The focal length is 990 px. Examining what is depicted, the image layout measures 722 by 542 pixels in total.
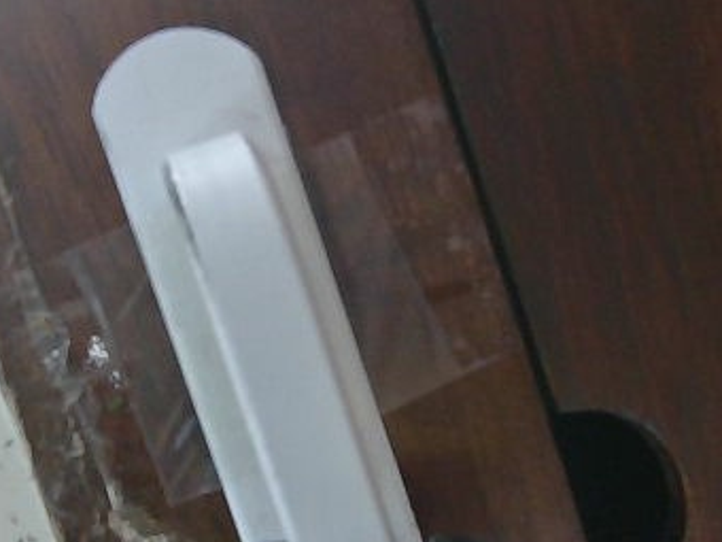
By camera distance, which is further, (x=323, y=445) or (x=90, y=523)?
(x=90, y=523)

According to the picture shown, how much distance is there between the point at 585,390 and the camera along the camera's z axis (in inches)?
7.18

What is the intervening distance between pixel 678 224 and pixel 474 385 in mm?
47

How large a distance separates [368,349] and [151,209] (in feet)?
0.149

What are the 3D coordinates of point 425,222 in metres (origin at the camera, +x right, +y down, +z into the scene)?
(0.011, -0.009, 0.179)

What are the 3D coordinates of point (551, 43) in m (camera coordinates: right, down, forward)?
(0.034, -0.040, 0.182)

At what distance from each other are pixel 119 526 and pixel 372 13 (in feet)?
0.329

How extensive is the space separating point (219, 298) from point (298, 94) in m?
0.047

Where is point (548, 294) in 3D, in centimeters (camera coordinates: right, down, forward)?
(3.4, 0.4, 18.2)

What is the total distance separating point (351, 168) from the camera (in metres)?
0.177

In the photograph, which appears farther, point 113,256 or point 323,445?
point 113,256

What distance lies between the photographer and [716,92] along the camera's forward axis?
0.186 m

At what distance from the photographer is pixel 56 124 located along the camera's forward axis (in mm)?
170

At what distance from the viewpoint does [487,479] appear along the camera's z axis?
0.589 ft

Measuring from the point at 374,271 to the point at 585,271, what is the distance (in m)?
0.038

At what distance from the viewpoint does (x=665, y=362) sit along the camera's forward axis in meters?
0.184

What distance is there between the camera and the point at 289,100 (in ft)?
0.576

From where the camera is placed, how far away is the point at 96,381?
17.1cm

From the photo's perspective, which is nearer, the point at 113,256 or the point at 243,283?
the point at 243,283

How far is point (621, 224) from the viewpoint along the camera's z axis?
0.602 feet

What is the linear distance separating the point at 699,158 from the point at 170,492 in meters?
0.112
